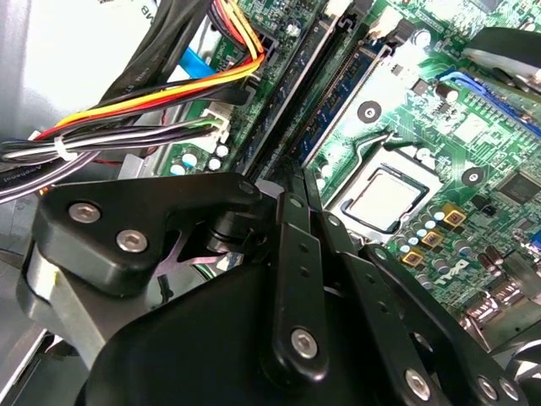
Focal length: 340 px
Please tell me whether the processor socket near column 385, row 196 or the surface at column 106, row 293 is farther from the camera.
The processor socket near column 385, row 196, it's more distant.

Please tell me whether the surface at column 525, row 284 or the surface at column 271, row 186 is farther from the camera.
The surface at column 525, row 284, it's more distant.

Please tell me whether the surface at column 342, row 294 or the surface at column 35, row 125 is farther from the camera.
The surface at column 35, row 125, it's more distant.

